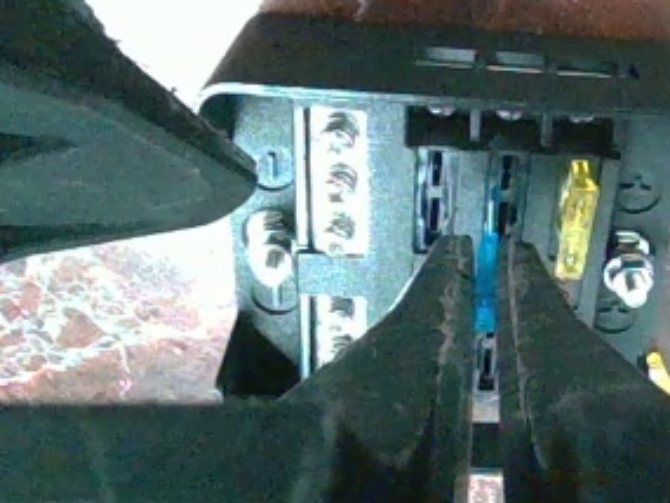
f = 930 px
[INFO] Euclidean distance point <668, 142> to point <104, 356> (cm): 14.1
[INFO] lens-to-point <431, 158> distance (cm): 15.8
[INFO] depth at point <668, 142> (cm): 15.4
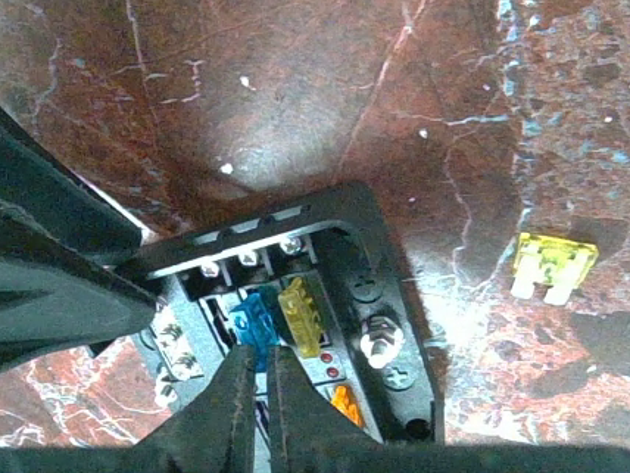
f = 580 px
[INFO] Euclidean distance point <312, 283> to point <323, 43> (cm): 6.0
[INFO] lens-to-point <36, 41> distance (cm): 16.2
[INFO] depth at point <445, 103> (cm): 14.9
